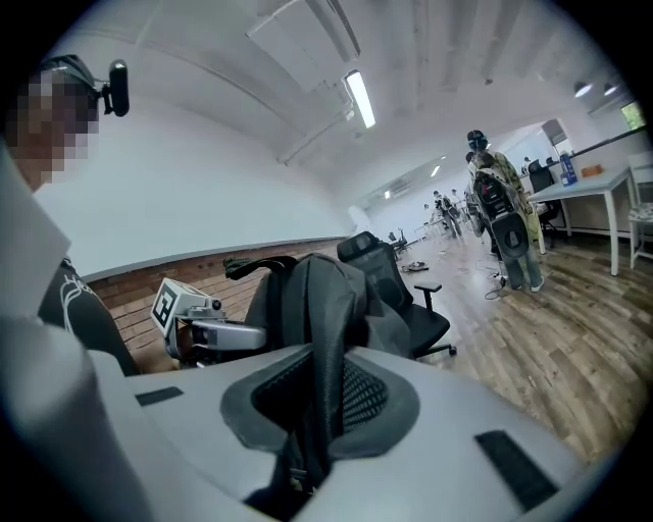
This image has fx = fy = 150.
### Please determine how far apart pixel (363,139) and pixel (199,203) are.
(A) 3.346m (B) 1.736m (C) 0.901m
A

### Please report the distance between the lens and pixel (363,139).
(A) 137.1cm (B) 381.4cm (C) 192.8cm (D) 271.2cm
D

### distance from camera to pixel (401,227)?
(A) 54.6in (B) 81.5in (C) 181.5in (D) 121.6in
C

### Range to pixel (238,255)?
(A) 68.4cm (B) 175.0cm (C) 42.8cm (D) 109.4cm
D

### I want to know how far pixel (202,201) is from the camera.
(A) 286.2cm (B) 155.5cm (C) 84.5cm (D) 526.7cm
C

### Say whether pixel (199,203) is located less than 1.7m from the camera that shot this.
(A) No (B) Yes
B

